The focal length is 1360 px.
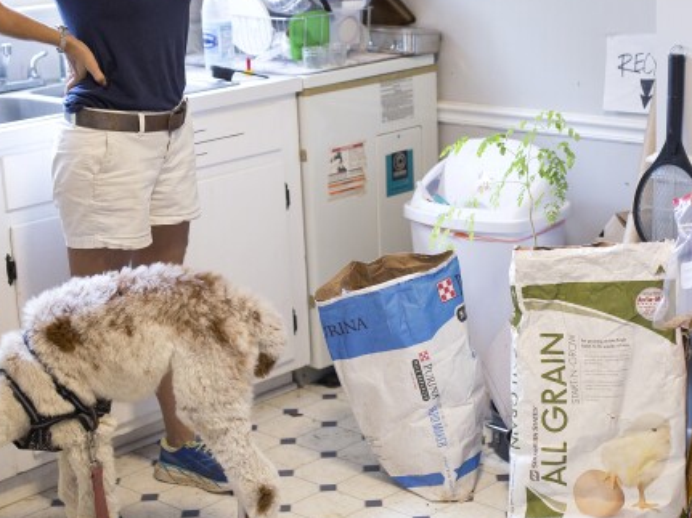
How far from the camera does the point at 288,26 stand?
12.9ft

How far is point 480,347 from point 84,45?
1326 mm

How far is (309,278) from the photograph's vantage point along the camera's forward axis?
3.98 meters

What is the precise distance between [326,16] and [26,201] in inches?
44.0

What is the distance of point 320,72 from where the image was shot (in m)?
3.85

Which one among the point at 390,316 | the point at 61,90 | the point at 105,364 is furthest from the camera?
the point at 61,90

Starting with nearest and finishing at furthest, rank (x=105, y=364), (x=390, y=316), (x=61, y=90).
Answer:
(x=105, y=364) < (x=390, y=316) < (x=61, y=90)

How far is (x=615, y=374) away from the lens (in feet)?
9.61

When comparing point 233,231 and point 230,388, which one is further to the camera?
point 233,231

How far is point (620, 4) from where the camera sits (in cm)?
369

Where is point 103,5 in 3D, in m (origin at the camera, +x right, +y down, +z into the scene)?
(-0.52, -0.55, 2.99)

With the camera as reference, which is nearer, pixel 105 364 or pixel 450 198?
pixel 105 364

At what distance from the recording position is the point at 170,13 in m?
3.08

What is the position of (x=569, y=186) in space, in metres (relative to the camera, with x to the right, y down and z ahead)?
(0.65, -0.21, 3.94)

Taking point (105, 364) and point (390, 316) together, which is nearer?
point (105, 364)

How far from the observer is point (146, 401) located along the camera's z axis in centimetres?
363

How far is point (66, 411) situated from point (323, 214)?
137 cm

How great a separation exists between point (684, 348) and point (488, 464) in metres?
0.77

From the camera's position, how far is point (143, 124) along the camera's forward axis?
309 cm

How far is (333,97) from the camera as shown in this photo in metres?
3.89

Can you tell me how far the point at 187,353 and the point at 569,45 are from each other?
5.46 feet

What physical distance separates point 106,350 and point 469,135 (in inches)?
70.1

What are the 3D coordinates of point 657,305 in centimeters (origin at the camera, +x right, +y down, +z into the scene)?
(66, 10, 287)
